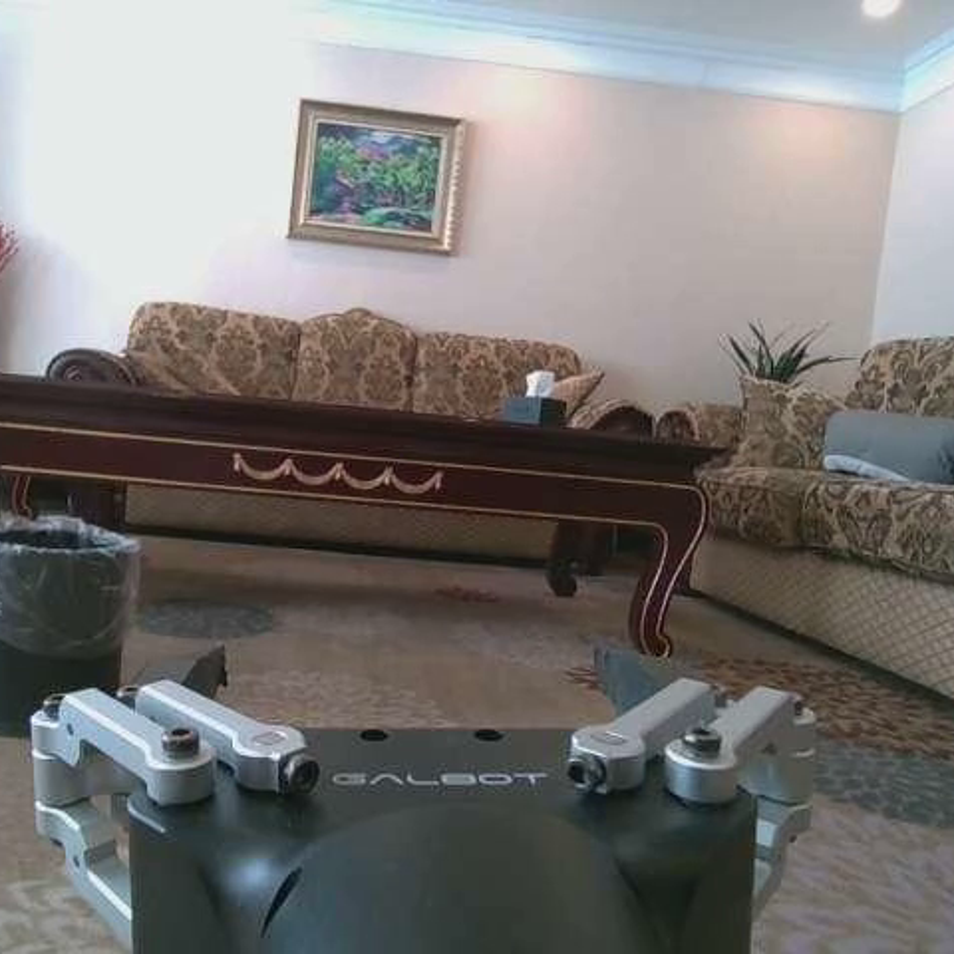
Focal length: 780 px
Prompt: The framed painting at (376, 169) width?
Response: ~77.2 centimeters.

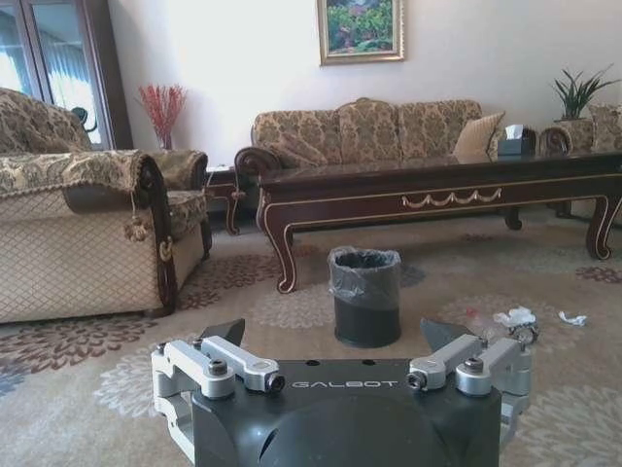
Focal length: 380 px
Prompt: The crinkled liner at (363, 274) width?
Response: ~21.6 centimeters.

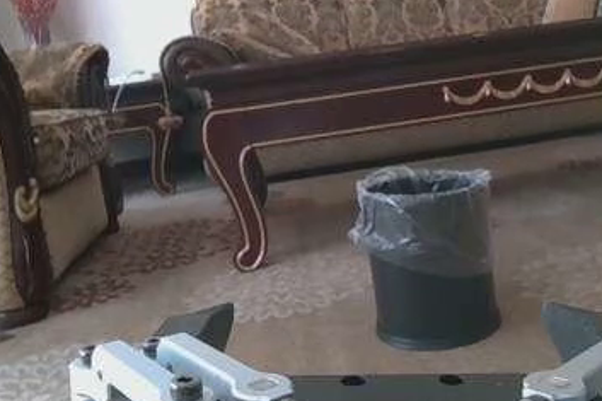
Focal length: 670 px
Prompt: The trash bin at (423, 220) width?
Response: ~20.0 centimeters.

